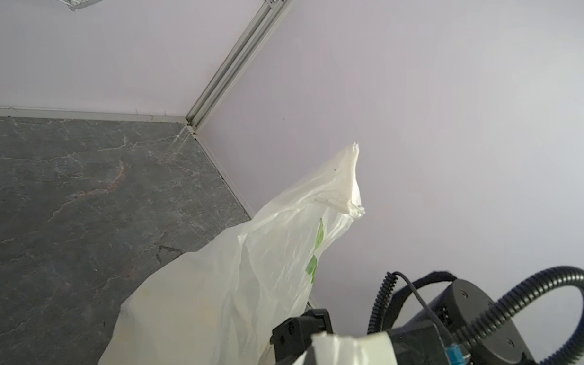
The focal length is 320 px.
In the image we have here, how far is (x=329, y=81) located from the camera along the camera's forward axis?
726mm

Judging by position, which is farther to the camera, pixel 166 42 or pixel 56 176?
pixel 166 42

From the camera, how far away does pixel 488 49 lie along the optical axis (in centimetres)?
57.6

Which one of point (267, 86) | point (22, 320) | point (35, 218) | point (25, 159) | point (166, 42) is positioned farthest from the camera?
point (267, 86)

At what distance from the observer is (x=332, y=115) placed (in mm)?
733

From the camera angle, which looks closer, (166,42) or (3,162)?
(3,162)

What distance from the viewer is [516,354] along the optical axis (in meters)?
0.199

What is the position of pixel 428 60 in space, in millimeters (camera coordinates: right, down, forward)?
(279, -232, 627)

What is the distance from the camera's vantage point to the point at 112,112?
28.49 inches

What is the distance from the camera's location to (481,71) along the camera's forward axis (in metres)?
0.585

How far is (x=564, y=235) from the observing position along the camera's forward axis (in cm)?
55.5

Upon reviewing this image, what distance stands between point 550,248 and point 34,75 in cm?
95.2

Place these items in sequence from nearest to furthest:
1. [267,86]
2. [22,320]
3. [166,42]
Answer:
[22,320] < [166,42] < [267,86]

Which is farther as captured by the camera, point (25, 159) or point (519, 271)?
point (519, 271)

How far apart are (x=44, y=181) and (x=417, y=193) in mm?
659

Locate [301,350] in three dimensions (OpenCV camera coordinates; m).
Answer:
(0.007, 0.098, 0.200)

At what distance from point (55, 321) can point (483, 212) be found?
71.0 cm

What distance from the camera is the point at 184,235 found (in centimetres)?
62.7

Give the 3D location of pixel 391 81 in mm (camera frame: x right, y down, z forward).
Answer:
(215, -202, 664)

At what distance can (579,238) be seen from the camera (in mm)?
545

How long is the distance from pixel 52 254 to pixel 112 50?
1.133 ft

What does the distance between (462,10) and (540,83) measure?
19.3 cm

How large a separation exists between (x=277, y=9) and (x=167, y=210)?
480 millimetres
